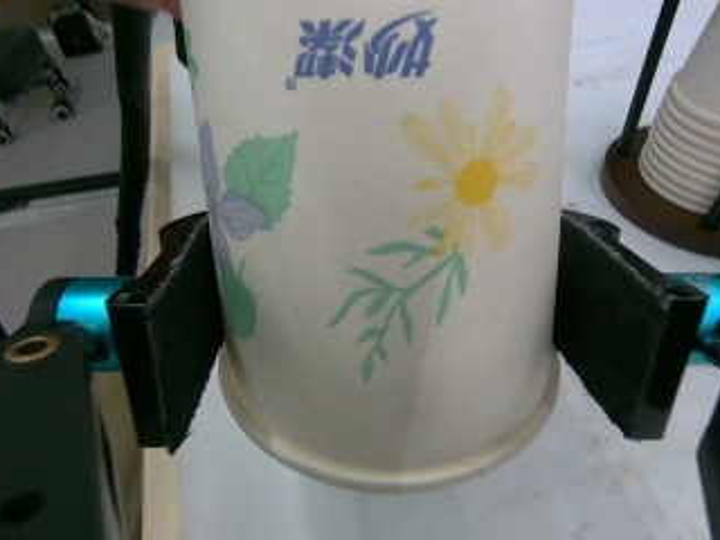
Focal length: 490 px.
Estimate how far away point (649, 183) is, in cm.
24.9
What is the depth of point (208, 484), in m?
0.169
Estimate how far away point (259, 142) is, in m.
0.073
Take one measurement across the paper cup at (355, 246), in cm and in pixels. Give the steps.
Actual size: about 6.0 cm
Edge pixels: (214, 246), (556, 246)
Apparent size = 556 - 214 = 342 px
